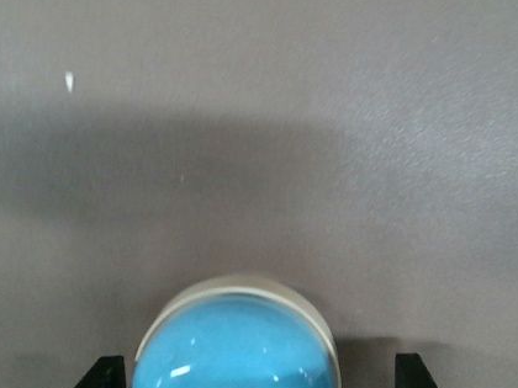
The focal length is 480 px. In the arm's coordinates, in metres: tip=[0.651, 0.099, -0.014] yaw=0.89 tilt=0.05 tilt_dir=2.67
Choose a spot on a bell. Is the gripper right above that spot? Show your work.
Bell: pixel (236, 386)
Where the gripper would land: (260, 365)
Gap right in the picture: about -0.003 m
Gap up in the picture: about 0.015 m (as if seen from straight overhead; perspective puts the point's pixel below the landing spot)
Picture right, in the arm's axes = (cos(yaw), sin(yaw)) = (cos(0.89), sin(0.89)) = (0.629, 0.777)
Picture up, in the arm's axes = (-sin(yaw), cos(yaw)) = (-0.777, 0.629)
Move = gap right * picture right + gap up * picture up = -0.003 * (0.629, 0.777) + 0.015 * (-0.777, 0.629) = (-0.014, 0.007) m
Goal = tip + move = (0.651, 0.099) + (-0.014, 0.007) = (0.637, 0.106) m
Length of the move = sqrt((-0.014)^2 + 0.007^2) = 0.016 m
Lined up (within 0.02 m)? 0.016 < 0.02, so yes
